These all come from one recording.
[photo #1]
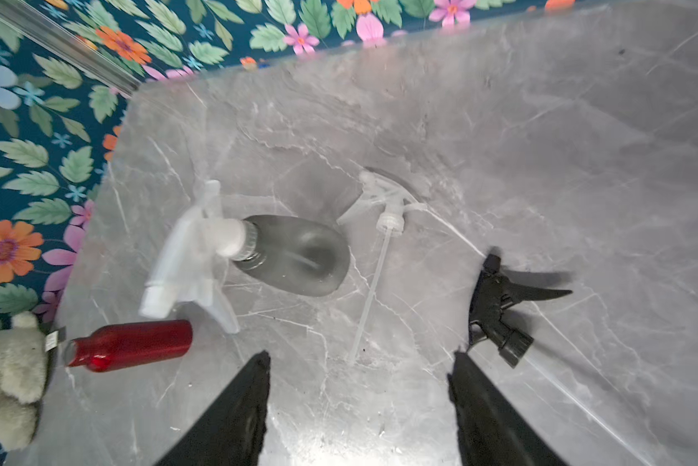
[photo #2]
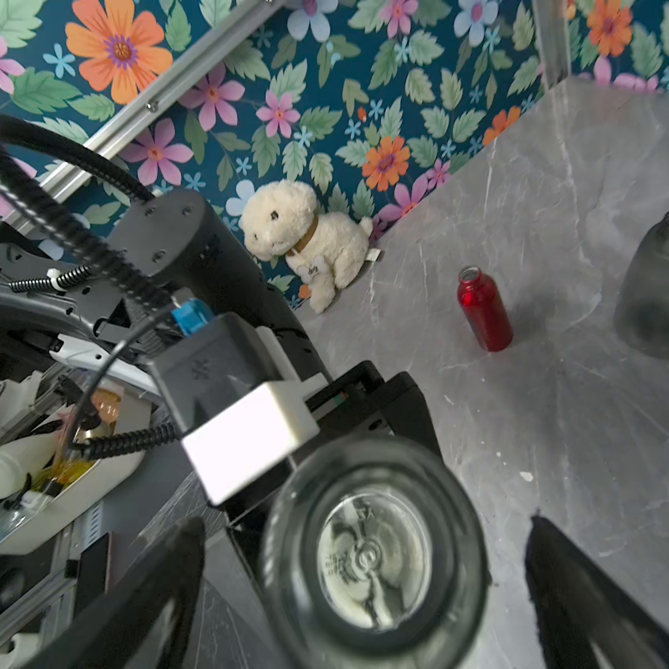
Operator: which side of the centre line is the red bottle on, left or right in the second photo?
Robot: right
